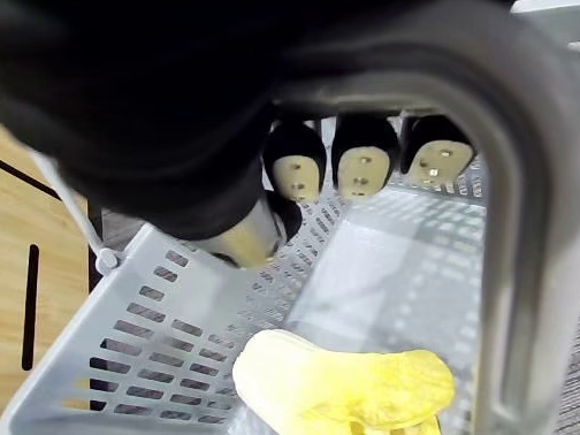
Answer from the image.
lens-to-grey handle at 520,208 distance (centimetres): 5.7
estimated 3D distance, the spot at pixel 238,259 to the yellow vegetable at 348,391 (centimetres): 20.3
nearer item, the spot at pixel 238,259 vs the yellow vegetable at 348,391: spot at pixel 238,259
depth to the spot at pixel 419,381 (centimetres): 26.8
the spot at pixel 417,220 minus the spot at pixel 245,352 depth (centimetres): 5.7
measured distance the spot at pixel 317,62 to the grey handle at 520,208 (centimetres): 4.3
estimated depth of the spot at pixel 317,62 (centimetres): 6.1
